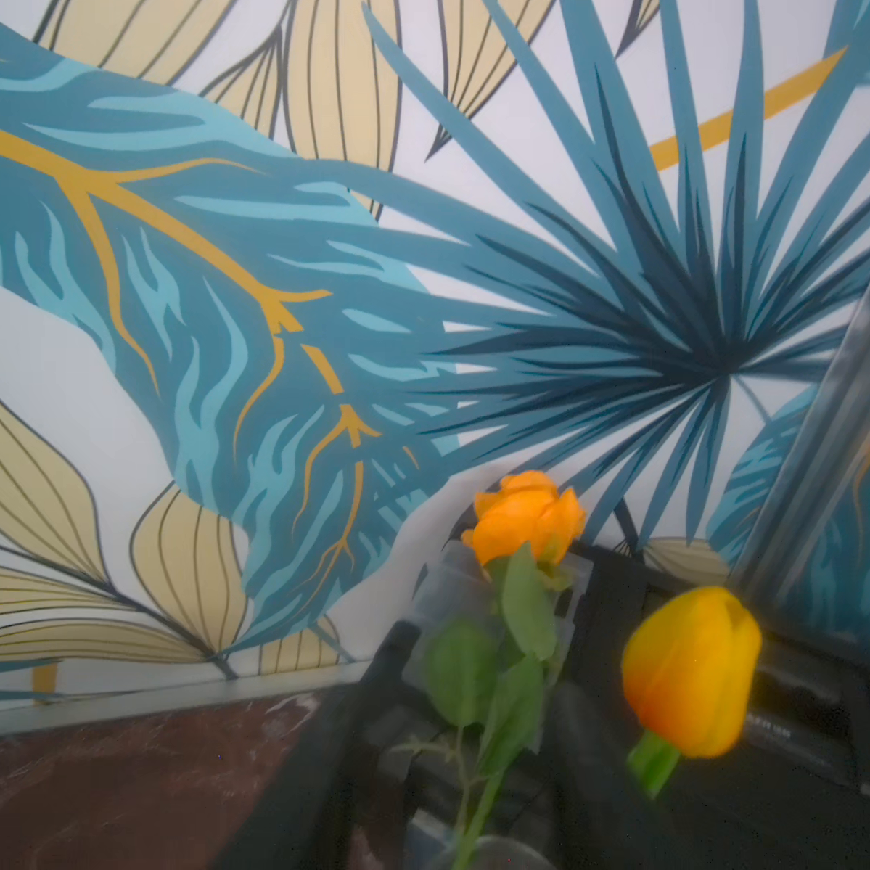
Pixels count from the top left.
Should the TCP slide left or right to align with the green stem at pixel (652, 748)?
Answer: Right, no doubt.
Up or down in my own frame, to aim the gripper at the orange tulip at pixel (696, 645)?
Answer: Shift down.
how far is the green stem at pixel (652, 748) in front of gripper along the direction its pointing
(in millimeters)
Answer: 31 mm ahead.
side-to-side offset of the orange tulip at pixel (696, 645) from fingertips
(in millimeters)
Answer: 68 mm right, approximately.
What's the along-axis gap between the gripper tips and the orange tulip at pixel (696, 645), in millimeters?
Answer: I'd say 35 mm.
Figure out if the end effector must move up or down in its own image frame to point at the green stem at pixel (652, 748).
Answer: Down, in the camera frame.
